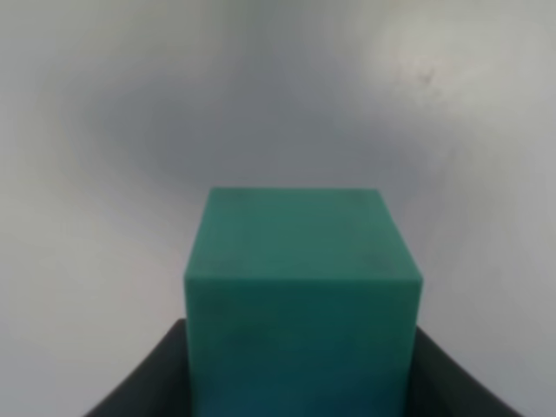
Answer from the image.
### Need depth of pixel (384, 82) from the camera. Measure in millimetres. Just the number.
180

### depth from camera for pixel (98, 55)
Measure in millimetres. Just the number.
188

### closer one? pixel (255, 390) / pixel (485, 281)
pixel (255, 390)

### Give an estimate of the distance between pixel (255, 390) and pixel (384, 82). Measure in millimetres. Just the number.
119

